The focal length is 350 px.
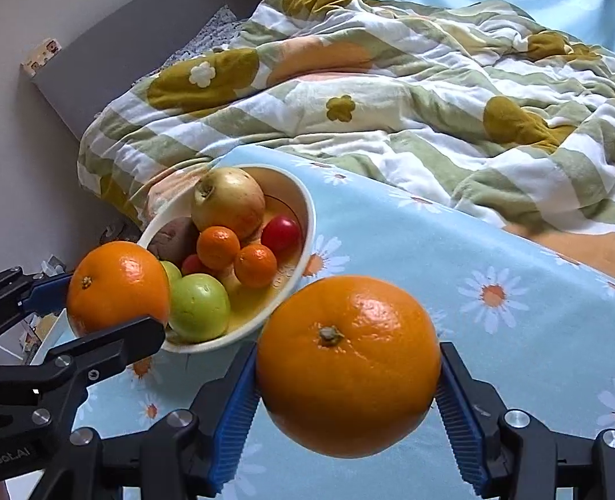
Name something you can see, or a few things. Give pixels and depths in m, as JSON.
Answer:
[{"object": "brown fruit", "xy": [172, 239], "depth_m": 0.324}, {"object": "bowl", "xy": [307, 237], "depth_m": 0.279}, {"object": "green apple", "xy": [200, 306], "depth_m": 0.252}, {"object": "yellow apple", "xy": [229, 201], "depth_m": 0.299}]

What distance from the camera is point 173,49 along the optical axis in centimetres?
114.4

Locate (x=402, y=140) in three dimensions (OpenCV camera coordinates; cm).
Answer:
(17.3, -20.5, 61.4)

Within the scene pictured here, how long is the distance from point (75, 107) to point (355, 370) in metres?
1.321

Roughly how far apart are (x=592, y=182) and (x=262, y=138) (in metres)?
0.673

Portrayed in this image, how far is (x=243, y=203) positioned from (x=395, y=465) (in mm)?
241

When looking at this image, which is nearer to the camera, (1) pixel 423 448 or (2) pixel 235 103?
(1) pixel 423 448

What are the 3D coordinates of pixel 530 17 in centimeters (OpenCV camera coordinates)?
(71.0, -79.3, 80.0)

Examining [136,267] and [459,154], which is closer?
[136,267]

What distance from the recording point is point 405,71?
0.741 meters

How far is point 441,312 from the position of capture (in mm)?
244

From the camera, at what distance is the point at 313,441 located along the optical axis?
9.0 centimetres

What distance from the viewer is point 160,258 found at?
12.55 inches

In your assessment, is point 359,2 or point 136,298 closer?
point 136,298

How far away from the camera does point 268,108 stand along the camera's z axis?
2.512 ft

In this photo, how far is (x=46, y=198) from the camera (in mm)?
1043

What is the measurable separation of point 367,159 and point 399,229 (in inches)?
12.65

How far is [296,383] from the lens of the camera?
0.089m
